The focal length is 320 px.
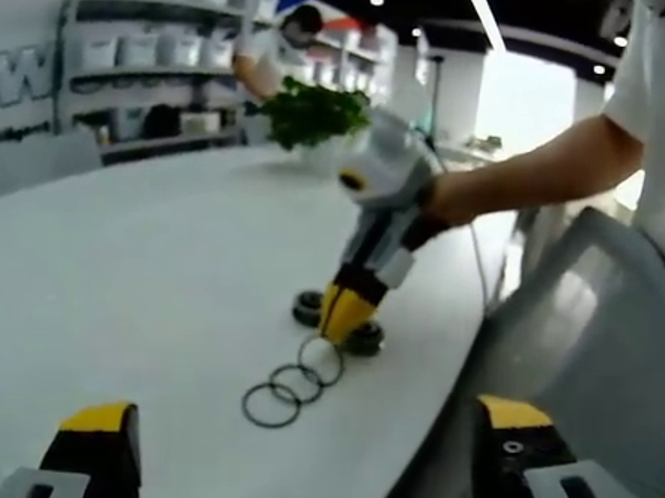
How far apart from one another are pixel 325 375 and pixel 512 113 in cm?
556.5

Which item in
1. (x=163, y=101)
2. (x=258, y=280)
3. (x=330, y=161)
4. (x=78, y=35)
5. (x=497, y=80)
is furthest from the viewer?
(x=497, y=80)

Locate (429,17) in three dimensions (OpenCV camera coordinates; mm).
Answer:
(1575, -3507, 3791)

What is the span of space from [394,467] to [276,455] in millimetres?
84

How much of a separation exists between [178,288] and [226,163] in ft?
2.584

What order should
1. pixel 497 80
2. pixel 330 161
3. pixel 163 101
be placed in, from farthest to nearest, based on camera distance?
pixel 497 80 → pixel 163 101 → pixel 330 161

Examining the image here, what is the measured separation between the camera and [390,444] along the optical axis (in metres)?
0.203

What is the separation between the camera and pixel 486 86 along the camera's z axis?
4446mm

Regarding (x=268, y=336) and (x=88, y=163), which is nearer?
(x=268, y=336)

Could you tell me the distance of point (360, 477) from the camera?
0.176 m

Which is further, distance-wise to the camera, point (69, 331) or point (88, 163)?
point (88, 163)

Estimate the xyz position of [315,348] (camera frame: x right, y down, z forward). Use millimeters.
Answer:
(-15, 93, 291)

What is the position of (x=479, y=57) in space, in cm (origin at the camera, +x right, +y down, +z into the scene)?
(258.0, -323.2, 435.2)

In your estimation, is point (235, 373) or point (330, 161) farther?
point (330, 161)

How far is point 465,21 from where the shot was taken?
3.563 metres

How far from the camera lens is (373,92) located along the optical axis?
171.01 inches

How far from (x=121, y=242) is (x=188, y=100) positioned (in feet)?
9.029

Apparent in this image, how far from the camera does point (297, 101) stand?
0.872m

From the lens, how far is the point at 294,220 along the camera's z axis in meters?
0.591

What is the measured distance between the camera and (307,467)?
17.9cm

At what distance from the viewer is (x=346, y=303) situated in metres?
0.259

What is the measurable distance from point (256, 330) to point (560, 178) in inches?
13.65

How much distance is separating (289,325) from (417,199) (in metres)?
0.174
